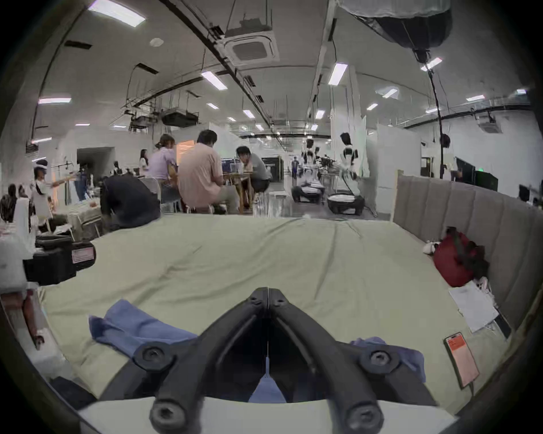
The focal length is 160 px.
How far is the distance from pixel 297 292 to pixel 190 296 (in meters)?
0.292

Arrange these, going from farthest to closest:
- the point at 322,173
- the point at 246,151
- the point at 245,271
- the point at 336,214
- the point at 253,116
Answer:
the point at 253,116
the point at 322,173
the point at 336,214
the point at 246,151
the point at 245,271

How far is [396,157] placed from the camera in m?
2.315

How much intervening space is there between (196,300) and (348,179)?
3.082 meters

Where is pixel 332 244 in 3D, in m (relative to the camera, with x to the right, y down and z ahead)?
(0.274, 0.121, 0.692)

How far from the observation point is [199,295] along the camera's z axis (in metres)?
0.379

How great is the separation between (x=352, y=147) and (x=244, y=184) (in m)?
2.061

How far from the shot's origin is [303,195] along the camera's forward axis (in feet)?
12.243

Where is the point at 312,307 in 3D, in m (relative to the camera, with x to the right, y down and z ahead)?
(0.102, 0.224, 0.354)

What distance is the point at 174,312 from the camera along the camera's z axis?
12.13 inches

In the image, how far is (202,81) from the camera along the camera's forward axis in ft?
14.871

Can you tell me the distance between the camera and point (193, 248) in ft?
2.093

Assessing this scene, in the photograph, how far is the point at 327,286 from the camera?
0.428 metres

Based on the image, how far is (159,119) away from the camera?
17.270ft

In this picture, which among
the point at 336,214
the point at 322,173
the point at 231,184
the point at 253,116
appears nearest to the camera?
the point at 231,184

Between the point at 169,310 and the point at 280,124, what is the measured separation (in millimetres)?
8701

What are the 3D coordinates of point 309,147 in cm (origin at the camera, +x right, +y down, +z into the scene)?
(90.9, -165.1, 355.7)

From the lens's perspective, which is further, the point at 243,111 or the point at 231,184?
the point at 243,111

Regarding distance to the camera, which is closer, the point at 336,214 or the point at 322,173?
the point at 336,214

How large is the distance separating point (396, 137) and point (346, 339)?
11.071 feet

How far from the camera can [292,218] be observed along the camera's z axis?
105.7 centimetres

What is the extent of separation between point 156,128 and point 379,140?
8.281 metres

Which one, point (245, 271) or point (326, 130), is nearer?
point (245, 271)
